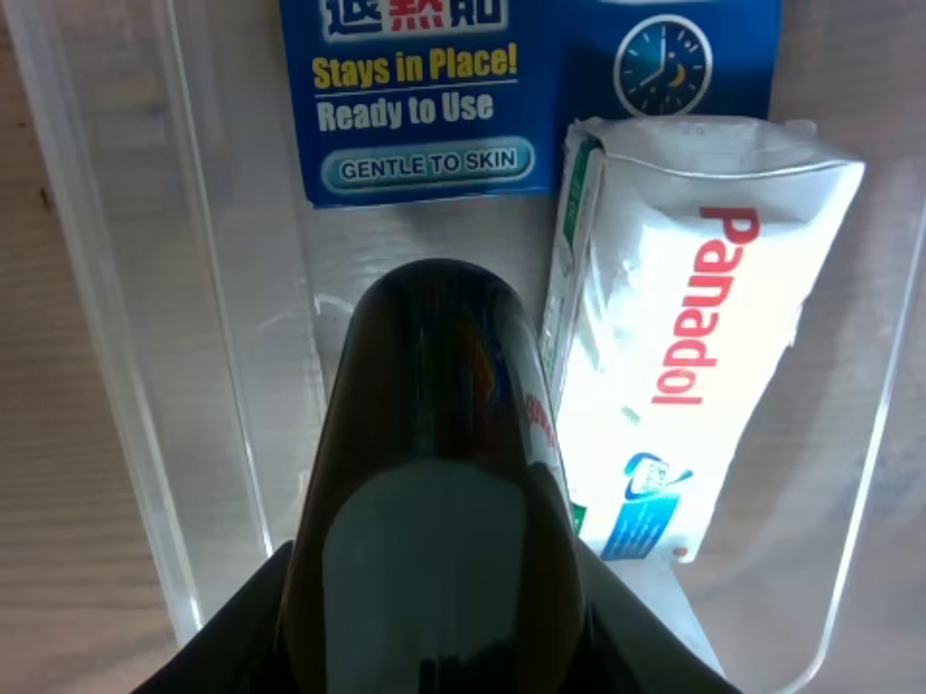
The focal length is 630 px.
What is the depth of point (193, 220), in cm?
16.9
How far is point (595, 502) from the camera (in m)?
0.16
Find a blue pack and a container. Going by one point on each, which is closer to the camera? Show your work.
Blue pack: pixel (442, 85), depth: about 12.9 cm
Container: pixel (855, 581), depth: about 21.8 cm
Comparison: 12.9 < 21.8
Closer to the camera: blue pack
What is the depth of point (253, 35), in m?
0.15
